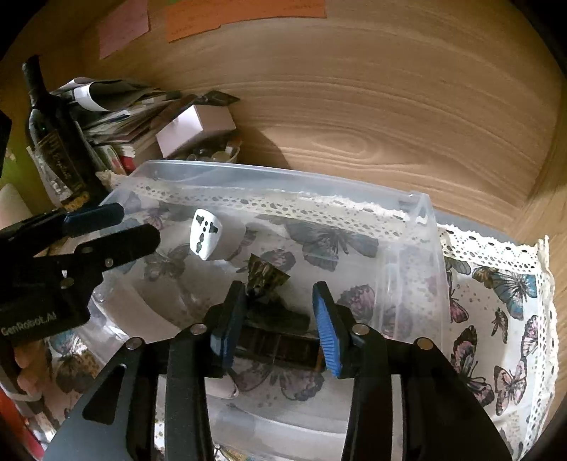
Q: Report the depth value at the surface at (x=236, y=86). Round it.
A: 22 centimetres
Q: Report the depth value at the surface at (x=300, y=336). Round it.
A: 13 centimetres
Q: Report the depth value at the surface at (x=428, y=119). Round it.
A: 17 centimetres
Q: Report the depth value at the surface at (x=334, y=109). Round it.
A: 21 centimetres
